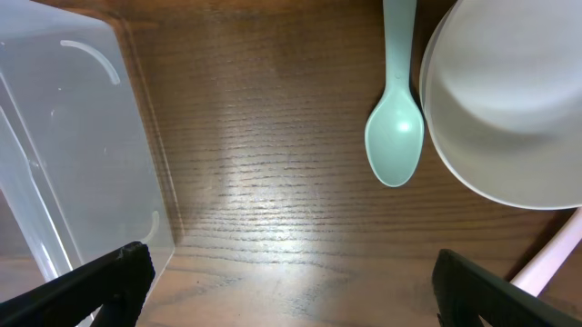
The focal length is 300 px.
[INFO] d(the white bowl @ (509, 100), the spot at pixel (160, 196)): 0.227 meters
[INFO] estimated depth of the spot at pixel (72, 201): 0.216 meters
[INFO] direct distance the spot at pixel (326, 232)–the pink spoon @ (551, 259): 0.147 meters
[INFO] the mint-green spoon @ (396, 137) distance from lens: 0.169 meters
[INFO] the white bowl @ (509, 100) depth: 0.164 meters
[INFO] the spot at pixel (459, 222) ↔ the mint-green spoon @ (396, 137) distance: 0.079 meters
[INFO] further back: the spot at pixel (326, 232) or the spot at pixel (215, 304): The spot at pixel (215, 304)
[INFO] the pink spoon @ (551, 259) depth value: 0.191 meters
